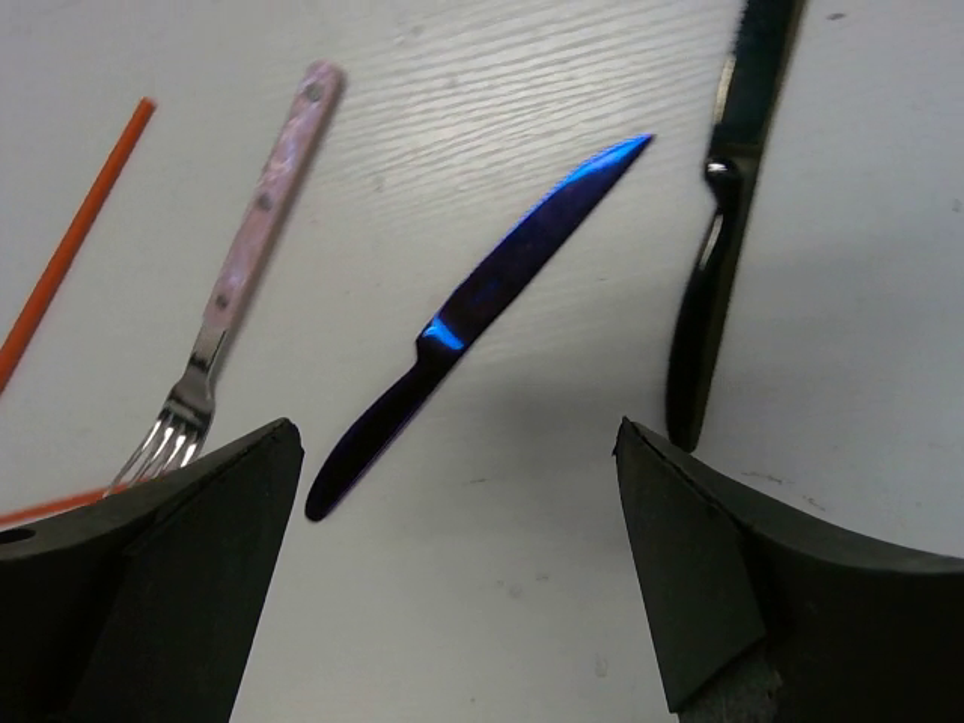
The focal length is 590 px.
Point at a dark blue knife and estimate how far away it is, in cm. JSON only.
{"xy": [536, 237], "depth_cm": 22.0}
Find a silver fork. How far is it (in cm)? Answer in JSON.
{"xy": [175, 437], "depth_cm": 27.8}
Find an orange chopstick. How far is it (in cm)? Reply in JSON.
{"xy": [18, 339], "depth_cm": 28.1}
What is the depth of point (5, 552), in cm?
6.9
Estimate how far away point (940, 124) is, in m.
0.189
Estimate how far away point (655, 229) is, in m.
0.214
